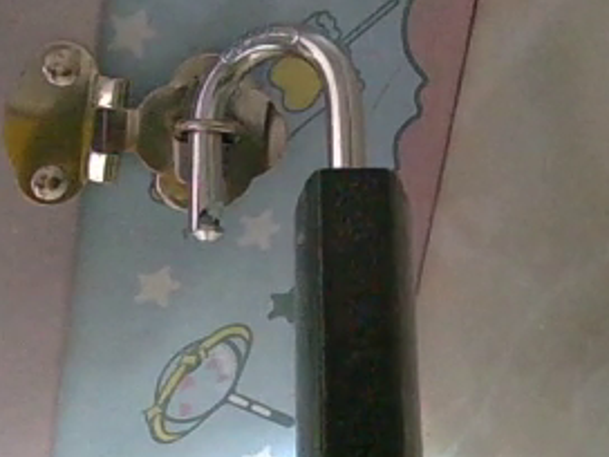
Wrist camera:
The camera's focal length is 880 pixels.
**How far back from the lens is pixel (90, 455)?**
15.6 cm.

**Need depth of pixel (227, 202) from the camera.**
13.8 cm.

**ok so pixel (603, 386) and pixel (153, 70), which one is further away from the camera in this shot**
Pixel (153, 70).

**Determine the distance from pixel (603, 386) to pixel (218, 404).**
7.2 cm.

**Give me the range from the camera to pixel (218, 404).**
15.9 cm.

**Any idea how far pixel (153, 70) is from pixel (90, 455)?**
6.8 cm.

